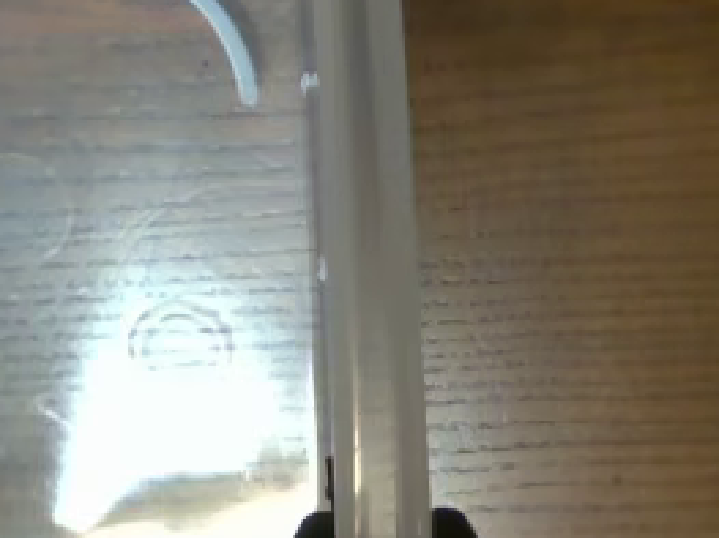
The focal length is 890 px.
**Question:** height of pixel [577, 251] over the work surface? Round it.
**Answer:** About 0 cm.

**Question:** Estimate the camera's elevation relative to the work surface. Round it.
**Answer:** About 16 cm.

